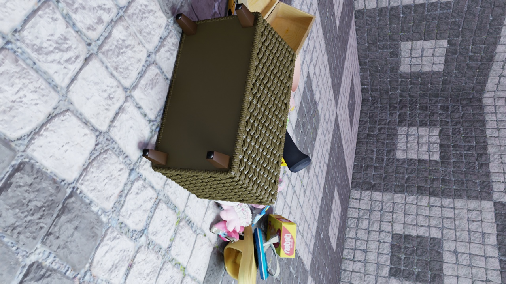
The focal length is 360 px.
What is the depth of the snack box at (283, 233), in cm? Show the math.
Edges: (281, 215), (281, 257)
Physical size across the line of sight: about 12.2 cm
Size in the image = 257 - 215 = 42 px
Distance from the camera = focal length * physical size / size in the image = 360 * 12.2 / 42 = 104.6 cm
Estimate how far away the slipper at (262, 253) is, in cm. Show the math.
Edges: (258, 227), (264, 280)
Physical size across the line of sight: about 14.0 cm
Size in the image = sqrt((264 - 258)^2 + (280 - 227)^2) = 53 px
Distance from the camera = focal length * physical size / size in the image = 360 * 14.0 / 53 = 95.1 cm
